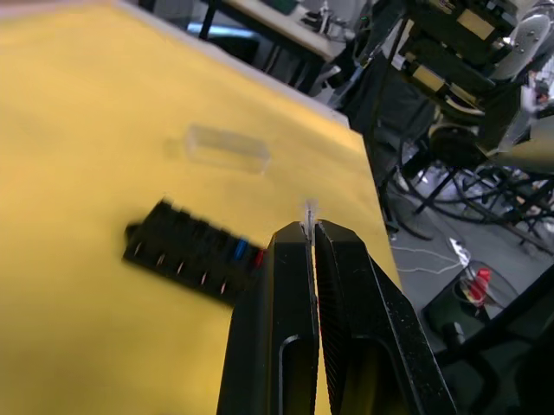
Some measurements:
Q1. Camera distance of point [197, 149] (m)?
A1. 0.36 m

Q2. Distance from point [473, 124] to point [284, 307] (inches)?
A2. 13 in

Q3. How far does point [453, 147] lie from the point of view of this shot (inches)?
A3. 14 in

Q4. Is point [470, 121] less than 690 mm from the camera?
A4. yes

